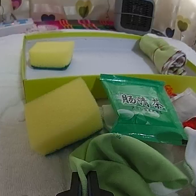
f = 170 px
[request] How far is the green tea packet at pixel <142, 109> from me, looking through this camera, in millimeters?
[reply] 139 mm
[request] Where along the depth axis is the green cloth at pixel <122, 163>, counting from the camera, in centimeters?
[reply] 10.8 cm
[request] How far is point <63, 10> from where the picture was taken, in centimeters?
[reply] 52.2 cm
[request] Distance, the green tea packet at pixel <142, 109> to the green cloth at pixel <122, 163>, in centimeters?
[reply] 5.0 cm
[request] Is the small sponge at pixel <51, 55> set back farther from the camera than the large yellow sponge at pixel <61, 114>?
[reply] yep
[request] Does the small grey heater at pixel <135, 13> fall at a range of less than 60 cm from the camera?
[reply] yep
